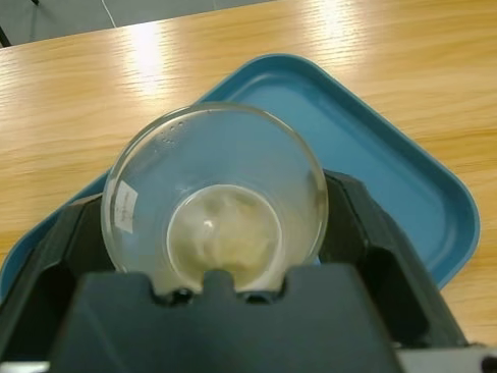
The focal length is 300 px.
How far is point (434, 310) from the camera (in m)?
0.06
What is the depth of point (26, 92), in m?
0.23
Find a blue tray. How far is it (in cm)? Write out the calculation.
Pixel: (387, 149)
Endpoints: (239, 69), (474, 250)
Apparent size = √((474 − 239)² + (250 − 69)²) = 297 px
Real size ≈ 16.9 cm
Depth = focal length × real size / apparent size = 300 × 16.9 / 297 = 17.1 cm
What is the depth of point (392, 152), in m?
0.18
